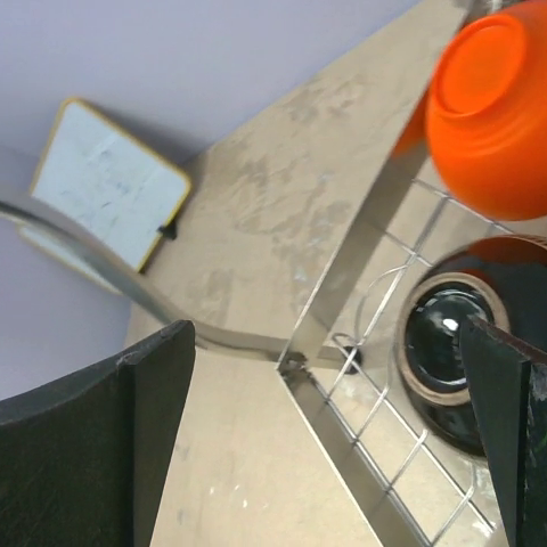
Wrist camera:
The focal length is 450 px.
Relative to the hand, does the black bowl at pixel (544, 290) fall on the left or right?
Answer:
right
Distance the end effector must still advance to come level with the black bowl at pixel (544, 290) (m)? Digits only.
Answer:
0.02
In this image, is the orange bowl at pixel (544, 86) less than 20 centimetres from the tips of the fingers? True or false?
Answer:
true
